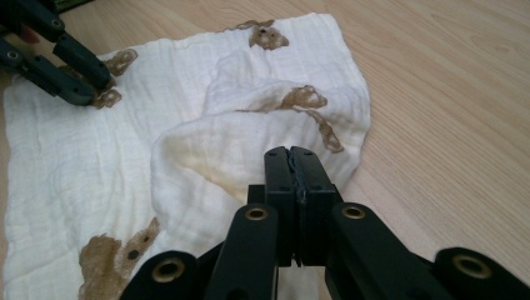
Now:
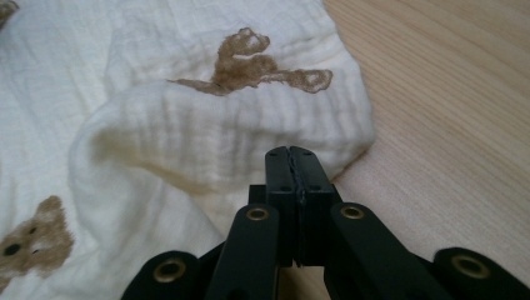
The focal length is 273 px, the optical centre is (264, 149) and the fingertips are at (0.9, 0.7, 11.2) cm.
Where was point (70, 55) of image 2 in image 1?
[180, 101]
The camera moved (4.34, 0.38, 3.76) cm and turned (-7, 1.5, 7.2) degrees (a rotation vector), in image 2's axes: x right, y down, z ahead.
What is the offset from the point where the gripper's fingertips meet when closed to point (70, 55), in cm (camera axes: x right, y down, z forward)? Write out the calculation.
In image 1: (180, 101)
Lens distortion: small
With the camera's turn undone = (180, 101) rotated by (7, -1.5, -7.2) degrees = (162, 77)
Shift in x = 162 − 70 = 92 px
Pixels from centre = 162 − 264 = -102 px
Depth = (focal length × move right − pixels from centre × move ahead) / shift = (273 × 4.34 − (-102) × 3.76) / 92 = (1184.82 − (-383.52)) / 92 = 1568.34 / 92 = 17.0 cm
Right of the camera = (x − centre x) × depth / focal length = (70 − 264) × 17.0 / 273 = -12.1 cm
Down from the camera = (y − centre y) × depth / focal length = (55 − 149) × 17.0 / 273 = -5.9 cm
Offset = (right, down, depth) − fingertips = (-12.1, -5.9, 17.0) − (0.9, 0.7, 11.2) = (-13.0, -6.6, 5.8) cm
Between the fingers? no
